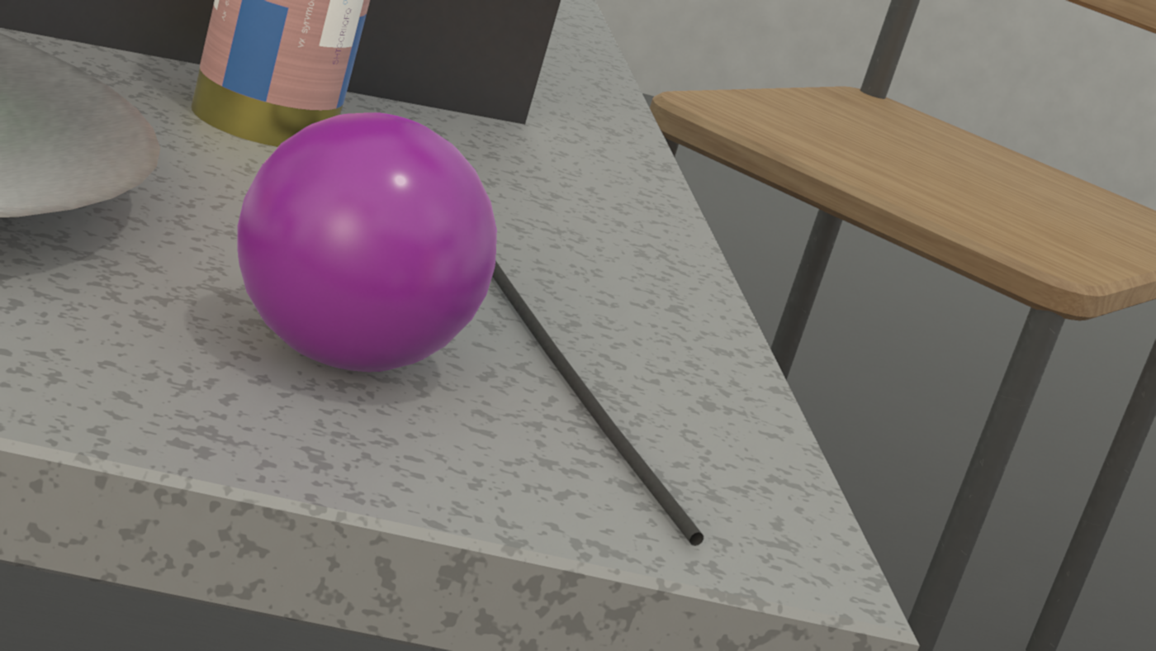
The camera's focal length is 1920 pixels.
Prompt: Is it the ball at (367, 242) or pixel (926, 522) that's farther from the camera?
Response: pixel (926, 522)

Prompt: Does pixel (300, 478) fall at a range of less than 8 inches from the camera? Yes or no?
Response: no

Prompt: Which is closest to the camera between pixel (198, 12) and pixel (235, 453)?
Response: pixel (235, 453)

